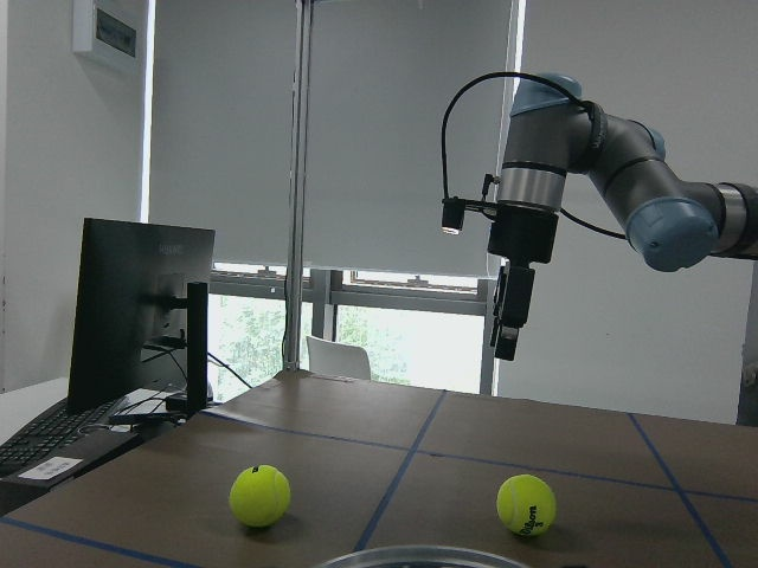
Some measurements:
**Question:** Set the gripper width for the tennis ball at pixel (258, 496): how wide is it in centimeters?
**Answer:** 6.8cm.

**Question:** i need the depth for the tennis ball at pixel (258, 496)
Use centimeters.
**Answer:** 61.5cm.

